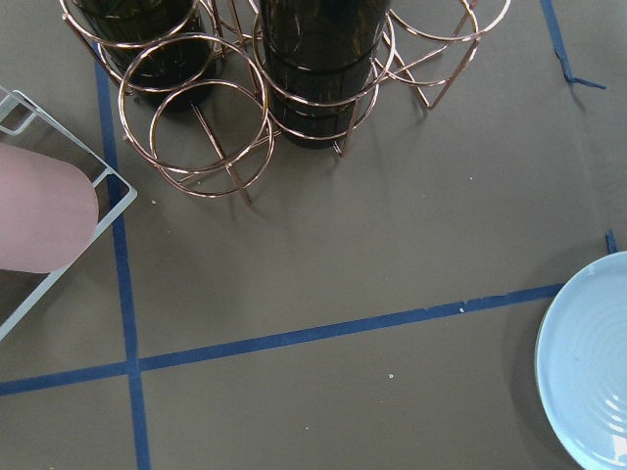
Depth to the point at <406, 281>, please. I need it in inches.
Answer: Its depth is about 14.6 in.
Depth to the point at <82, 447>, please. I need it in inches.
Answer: Its depth is about 13.4 in.
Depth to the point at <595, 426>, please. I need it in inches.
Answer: Its depth is about 14.1 in.
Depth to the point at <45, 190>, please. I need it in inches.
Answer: Its depth is about 10.3 in.
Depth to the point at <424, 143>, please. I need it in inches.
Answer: Its depth is about 15.3 in.
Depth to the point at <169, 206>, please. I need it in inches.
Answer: Its depth is about 14.6 in.
